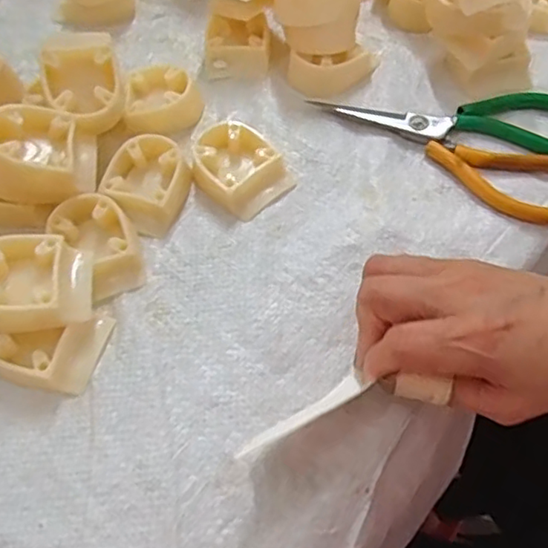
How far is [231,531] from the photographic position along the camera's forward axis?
27.1 centimetres

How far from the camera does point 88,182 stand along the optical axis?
349 mm

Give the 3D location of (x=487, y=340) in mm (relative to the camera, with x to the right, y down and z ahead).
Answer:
(88, 27, 247)

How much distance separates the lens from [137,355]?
1.038 ft

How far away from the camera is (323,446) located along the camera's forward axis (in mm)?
288

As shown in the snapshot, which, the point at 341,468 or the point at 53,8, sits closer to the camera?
the point at 341,468

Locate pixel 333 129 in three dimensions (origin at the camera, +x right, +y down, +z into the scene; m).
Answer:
(0.039, -0.097, 0.394)

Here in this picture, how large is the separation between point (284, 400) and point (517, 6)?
0.948ft

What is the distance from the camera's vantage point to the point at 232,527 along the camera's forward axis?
10.71 inches

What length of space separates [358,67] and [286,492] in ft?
0.914

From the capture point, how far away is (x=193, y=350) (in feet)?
1.045

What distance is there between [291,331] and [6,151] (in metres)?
0.182

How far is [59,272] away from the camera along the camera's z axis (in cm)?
30.7

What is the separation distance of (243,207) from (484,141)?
164 millimetres

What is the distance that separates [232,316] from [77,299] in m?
0.082

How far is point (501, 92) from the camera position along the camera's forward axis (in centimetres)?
40.8

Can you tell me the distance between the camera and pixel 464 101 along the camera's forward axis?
1.329ft

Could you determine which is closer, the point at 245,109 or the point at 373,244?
the point at 373,244

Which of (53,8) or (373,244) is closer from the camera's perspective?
(373,244)

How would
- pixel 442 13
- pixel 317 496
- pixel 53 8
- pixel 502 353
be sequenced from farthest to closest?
pixel 53 8 > pixel 442 13 > pixel 317 496 > pixel 502 353

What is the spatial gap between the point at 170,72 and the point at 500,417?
0.975 feet

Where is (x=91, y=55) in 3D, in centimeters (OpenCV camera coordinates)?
(-11.3, -13.5, 36.3)

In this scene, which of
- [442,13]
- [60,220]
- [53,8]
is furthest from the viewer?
[53,8]
